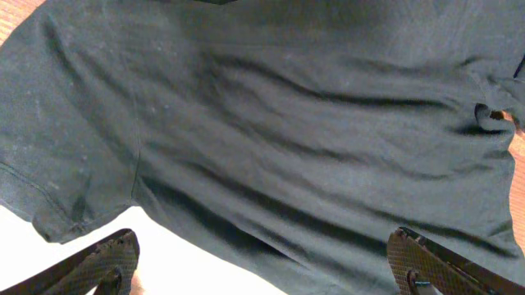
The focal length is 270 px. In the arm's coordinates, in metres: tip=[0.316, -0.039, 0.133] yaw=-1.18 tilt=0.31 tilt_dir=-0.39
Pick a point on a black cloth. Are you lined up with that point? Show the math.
Black cloth: at (287, 121)
Where the gripper would land: (227, 148)
Error right in the picture ≈ 0.054 m
Error up in the picture ≈ 0.022 m
Picture right, in the arm's axes = (cos(yaw), sin(yaw)) = (cos(-1.18), sin(-1.18)) = (0.381, -0.925)
Picture up, in the arm's axes = (-sin(yaw), cos(yaw)) = (0.925, 0.381)
Move = error right × picture right + error up × picture up = 0.054 × (0.381, -0.925) + 0.022 × (0.925, 0.381) = (0.041, -0.042) m
Goal = tip + move = (0.316, -0.039) + (0.041, -0.042) = (0.357, -0.081) m
Length of the move = √(0.041² + (-0.042)²) = 0.059 m
Lined up (within 0.02 m)? 0.059 ≥ 0.02, so no
